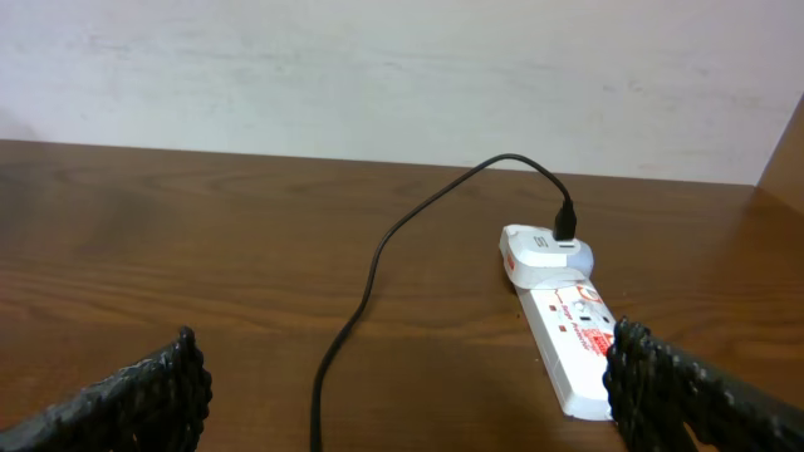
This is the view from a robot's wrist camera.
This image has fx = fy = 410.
How far laterally do the gripper fingers have to travel to be aligned with the white adapter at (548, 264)? No need to be exact. Reply in plain English.
=> To line the gripper up with the white adapter, it needs to move 12 cm right.
How far must the end effector move forward until its tips are level with the white adapter? No need to be exact. Reply in plain English.
=> The approach-axis offset between the TCP and the white adapter is 22 cm.
